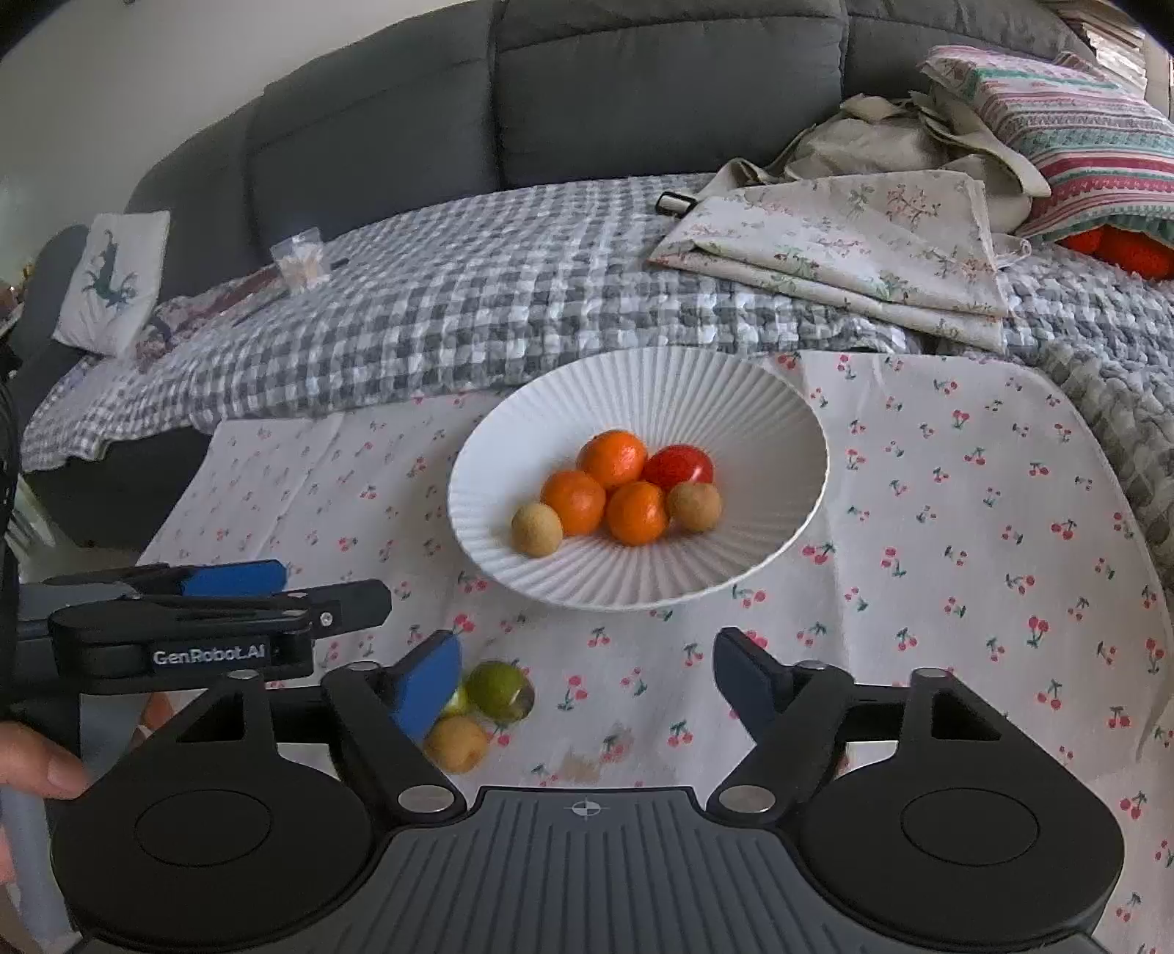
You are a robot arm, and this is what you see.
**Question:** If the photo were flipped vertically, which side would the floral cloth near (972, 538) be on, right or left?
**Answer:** right

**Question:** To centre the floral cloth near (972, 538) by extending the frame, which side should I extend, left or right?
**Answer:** right

